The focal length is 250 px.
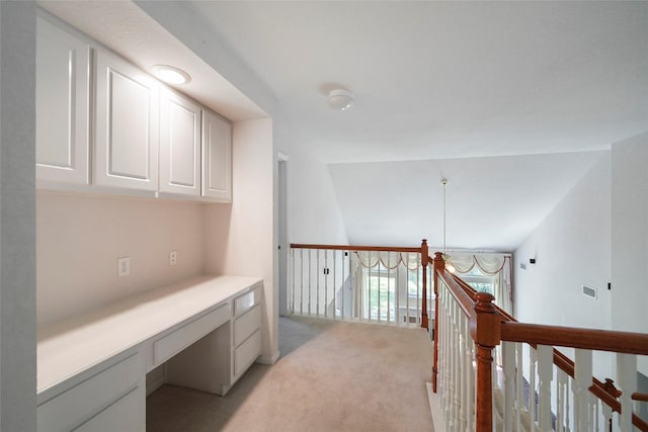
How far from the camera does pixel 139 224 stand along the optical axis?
177 cm

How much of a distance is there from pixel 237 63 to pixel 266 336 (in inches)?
84.6

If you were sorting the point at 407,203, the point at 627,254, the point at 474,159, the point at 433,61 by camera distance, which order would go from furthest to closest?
the point at 407,203 > the point at 474,159 > the point at 627,254 > the point at 433,61

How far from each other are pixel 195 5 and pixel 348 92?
114cm

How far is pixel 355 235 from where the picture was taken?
716 centimetres

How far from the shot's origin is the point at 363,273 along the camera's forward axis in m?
7.95

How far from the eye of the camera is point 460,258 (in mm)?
7266

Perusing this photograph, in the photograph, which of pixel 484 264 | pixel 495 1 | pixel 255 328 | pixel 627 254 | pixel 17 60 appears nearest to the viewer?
pixel 17 60

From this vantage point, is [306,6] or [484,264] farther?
[484,264]

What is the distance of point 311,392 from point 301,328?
112 centimetres

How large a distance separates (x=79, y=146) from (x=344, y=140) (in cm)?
269

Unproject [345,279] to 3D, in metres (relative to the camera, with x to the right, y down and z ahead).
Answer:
(0.58, 1.70, 6.79)

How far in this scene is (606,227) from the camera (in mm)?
3771

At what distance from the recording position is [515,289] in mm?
6805

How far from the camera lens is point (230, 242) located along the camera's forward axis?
231cm

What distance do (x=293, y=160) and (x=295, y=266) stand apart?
1533 mm

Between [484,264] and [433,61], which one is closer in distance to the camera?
[433,61]

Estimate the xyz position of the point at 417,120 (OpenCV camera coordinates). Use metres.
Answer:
(0.98, -1.00, 2.68)

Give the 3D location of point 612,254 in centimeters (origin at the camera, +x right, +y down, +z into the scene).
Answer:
(364, 49, 322)

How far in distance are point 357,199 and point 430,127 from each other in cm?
293

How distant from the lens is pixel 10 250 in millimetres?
636

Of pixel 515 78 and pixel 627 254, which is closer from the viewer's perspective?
pixel 515 78

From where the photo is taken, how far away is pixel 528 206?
5309mm
